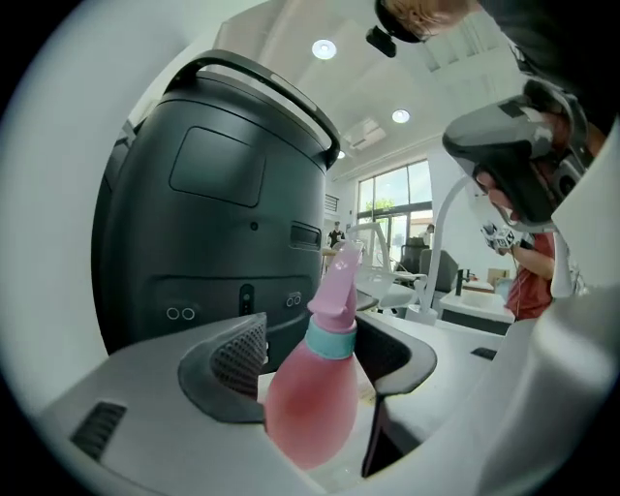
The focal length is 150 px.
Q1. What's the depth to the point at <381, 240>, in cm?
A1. 87.6 cm

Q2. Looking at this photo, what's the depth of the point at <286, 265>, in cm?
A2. 33.0 cm

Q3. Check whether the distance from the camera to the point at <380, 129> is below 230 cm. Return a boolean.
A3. False

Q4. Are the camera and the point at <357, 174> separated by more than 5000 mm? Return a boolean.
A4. True

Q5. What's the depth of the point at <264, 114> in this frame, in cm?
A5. 25.3 cm

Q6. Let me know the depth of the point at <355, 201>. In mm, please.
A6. 6411 mm

